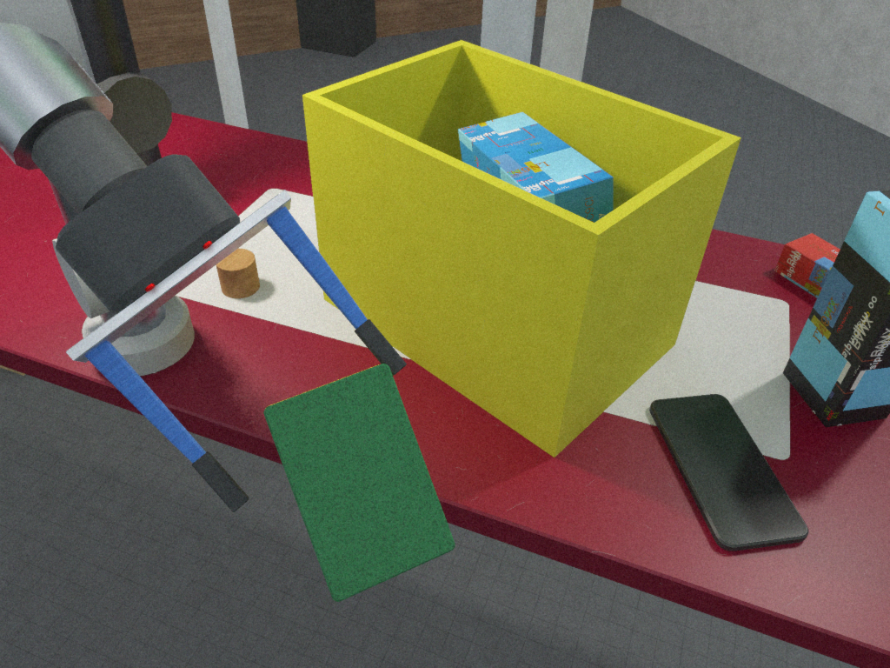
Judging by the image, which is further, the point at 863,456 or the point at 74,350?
the point at 863,456

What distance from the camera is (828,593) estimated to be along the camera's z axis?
513 millimetres

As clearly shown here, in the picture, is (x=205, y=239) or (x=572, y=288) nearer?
(x=205, y=239)

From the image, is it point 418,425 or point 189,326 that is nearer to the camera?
point 418,425

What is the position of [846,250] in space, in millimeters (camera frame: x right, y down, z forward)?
(327, -68, 585)

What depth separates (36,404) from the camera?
168.7 centimetres

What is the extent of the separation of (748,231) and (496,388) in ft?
6.609

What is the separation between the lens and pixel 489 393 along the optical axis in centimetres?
62.1

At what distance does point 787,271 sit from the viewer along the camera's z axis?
0.798 m

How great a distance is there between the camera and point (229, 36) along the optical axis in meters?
2.185

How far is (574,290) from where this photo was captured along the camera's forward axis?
1.618 feet

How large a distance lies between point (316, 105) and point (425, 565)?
3.366 feet

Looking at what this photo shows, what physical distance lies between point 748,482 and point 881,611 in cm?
12.2

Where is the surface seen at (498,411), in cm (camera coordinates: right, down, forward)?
(4.7, 6.8, 62.5)

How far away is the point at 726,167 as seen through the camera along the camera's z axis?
57.5 cm

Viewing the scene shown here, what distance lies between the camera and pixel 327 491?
35.8 cm

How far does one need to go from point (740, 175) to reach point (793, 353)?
220.0 cm
